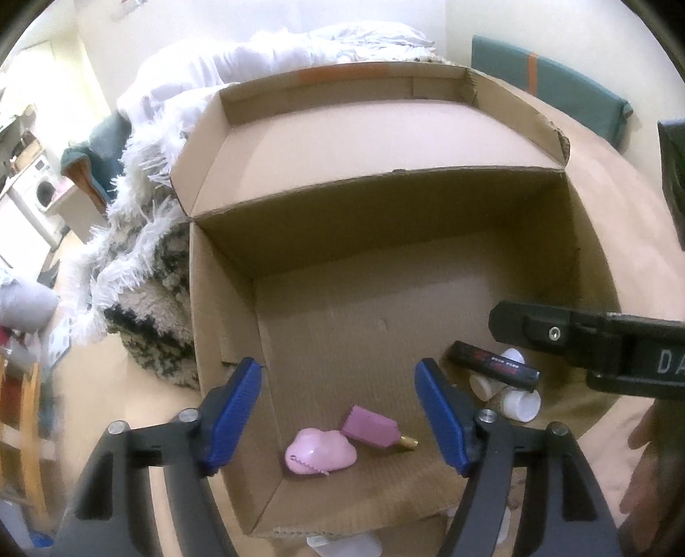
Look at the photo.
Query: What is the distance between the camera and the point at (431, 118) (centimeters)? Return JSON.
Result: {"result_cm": 20.4}
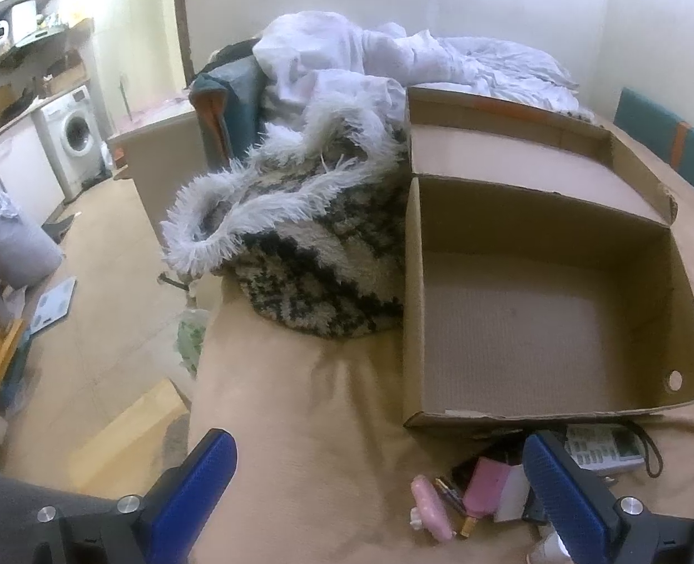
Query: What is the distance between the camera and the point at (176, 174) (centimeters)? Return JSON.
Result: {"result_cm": 75.4}
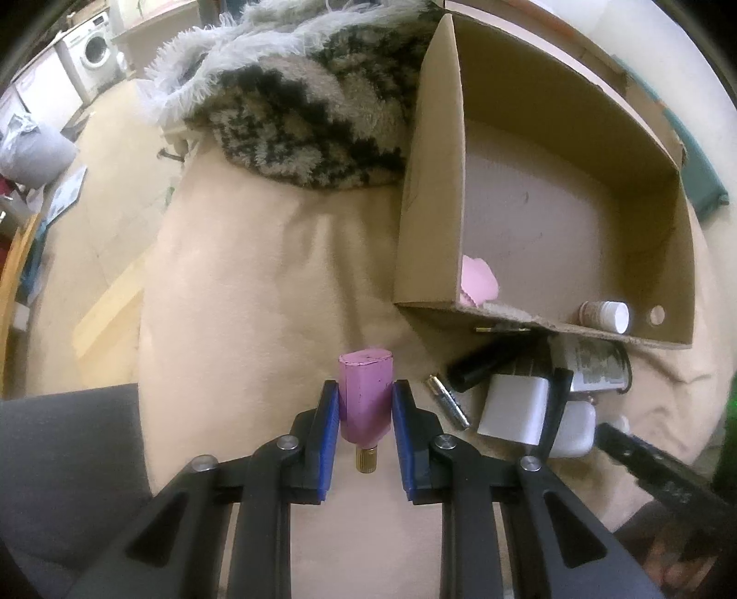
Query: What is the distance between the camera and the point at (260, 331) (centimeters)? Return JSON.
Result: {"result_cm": 16.9}
